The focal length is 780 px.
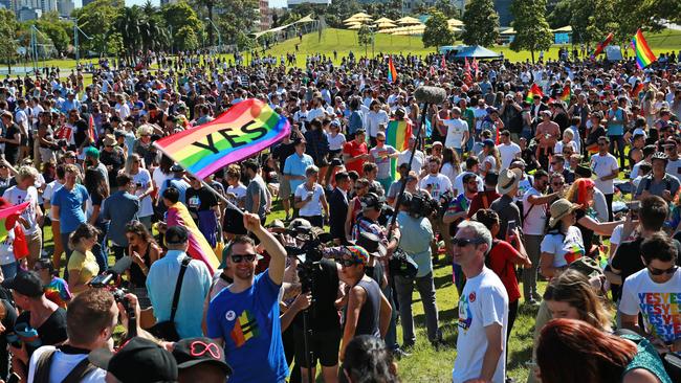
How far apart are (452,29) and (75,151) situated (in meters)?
59.8

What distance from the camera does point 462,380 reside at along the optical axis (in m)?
4.86

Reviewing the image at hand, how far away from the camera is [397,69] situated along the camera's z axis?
140 ft

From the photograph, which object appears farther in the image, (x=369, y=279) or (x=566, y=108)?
(x=566, y=108)

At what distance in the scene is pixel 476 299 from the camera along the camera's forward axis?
15.7 feet

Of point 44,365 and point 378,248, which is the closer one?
point 44,365

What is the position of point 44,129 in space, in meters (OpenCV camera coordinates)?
(-6.55, -1.38, 17.20)

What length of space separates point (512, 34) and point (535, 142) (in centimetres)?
6549

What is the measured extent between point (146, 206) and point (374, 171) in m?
3.36

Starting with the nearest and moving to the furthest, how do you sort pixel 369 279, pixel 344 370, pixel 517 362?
pixel 344 370 → pixel 369 279 → pixel 517 362

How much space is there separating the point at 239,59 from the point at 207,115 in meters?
50.6

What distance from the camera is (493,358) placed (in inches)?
183

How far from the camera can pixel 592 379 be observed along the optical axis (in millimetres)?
2822

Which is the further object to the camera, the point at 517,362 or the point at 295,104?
the point at 295,104

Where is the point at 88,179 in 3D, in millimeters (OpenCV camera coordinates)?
(-3544, -169, 10930)

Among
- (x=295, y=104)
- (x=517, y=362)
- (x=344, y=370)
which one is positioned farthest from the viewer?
(x=295, y=104)

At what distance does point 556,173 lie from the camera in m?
9.66

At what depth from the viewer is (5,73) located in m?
73.9

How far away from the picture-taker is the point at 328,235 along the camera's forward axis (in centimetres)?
671

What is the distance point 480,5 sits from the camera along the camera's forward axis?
63.4 m

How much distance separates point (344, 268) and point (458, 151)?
1033 centimetres

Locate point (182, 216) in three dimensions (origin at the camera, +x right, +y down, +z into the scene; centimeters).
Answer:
(-158, 25, 780)

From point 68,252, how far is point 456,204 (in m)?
4.98
